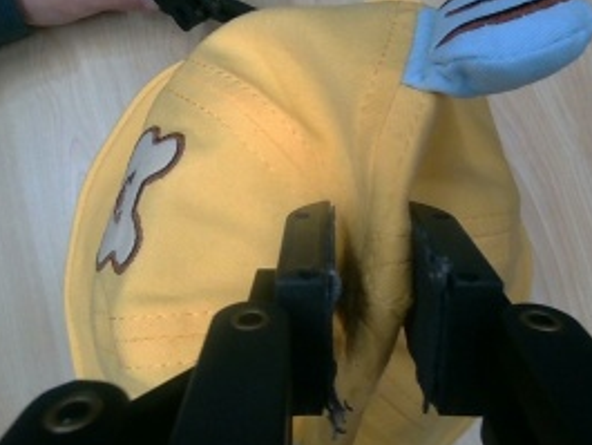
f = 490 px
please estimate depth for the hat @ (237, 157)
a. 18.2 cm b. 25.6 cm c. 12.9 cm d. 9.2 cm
c
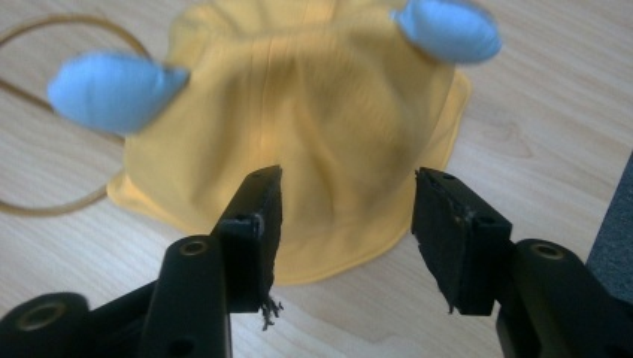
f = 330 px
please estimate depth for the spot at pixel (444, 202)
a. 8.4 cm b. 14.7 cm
a
